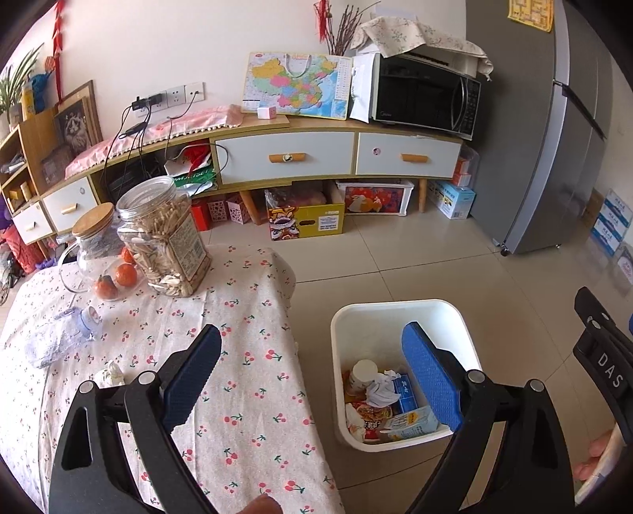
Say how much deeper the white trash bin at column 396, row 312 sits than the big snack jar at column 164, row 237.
13.0 centimetres.
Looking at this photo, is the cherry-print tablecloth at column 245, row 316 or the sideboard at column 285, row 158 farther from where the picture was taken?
The sideboard.
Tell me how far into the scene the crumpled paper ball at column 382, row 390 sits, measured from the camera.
43.7 centimetres.
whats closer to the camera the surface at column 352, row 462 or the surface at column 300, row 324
The surface at column 352, row 462.
